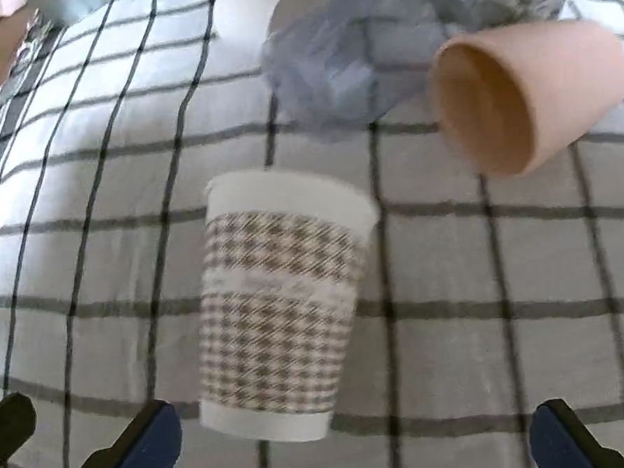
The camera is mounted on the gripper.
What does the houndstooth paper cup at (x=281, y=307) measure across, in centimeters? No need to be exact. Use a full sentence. The houndstooth paper cup at (x=281, y=307) is approximately 6 centimetres in width.
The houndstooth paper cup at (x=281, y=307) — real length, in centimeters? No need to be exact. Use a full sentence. The span of the houndstooth paper cup at (x=281, y=307) along its longest direction is 10 centimetres.
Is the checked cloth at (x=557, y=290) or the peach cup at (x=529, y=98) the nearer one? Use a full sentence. In the comparison between the checked cloth at (x=557, y=290) and the peach cup at (x=529, y=98), the closer to the camera is the peach cup.
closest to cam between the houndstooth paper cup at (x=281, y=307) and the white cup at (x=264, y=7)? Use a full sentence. Out of the houndstooth paper cup at (x=281, y=307) and the white cup at (x=264, y=7), closest to the camera is the houndstooth paper cup.
